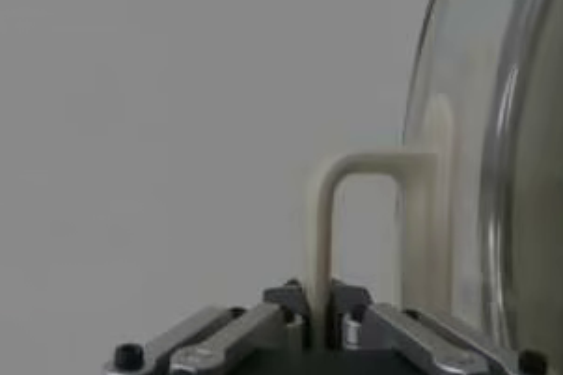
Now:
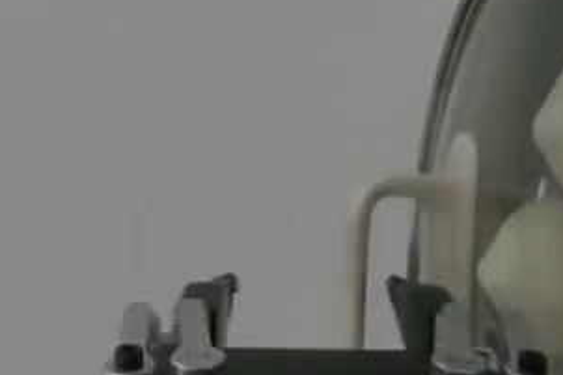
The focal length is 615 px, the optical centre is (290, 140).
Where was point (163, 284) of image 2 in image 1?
[205, 212]
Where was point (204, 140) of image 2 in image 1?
[250, 65]
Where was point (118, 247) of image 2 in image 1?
[159, 173]
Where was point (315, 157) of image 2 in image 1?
[366, 86]
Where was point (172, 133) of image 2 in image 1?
[217, 56]
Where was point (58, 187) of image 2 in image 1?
[99, 109]
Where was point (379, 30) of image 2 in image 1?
out of view
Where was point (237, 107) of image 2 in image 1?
[286, 30]
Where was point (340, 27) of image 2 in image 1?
out of view
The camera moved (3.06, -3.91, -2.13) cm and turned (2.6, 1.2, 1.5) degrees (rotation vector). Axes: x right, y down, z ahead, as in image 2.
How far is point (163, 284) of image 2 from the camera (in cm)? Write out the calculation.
Match in image 1: (205, 212)
Lens distortion: small
With the camera's turn undone = (205, 212) rotated by (-2.6, -1.2, -1.5) degrees = (194, 243)
Disparity in y = 243 - 284 = -41 px
Pixels from centre = 243 - 140 = 103 px
Depth = (focal length * move down - pixels from centre * move ahead) / disparity = (615 * (-3.91) - 103 * (-2.13)) / (-41) = (-2404.65 - (-219.39)) / (-41) = -2185.26 / (-41) = 53.3 cm
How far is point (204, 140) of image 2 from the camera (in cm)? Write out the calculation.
Match in image 1: (250, 65)
Lens distortion: small
With the camera's turn undone = (250, 65) rotated by (-2.6, -1.2, -1.5) degrees = (236, 94)
Disparity in y = 94 - 140 = -46 px
Pixels from centre = 94 - 140 = -46 px
Depth = (focal length * move down - pixels from centre * move ahead) / disparity = (615 * (-3.91) - (-46) * (-2.13)) / (-46) = (-2404.65 - 97.98) / (-46) = -2502.63 / (-46) = 54.4 cm
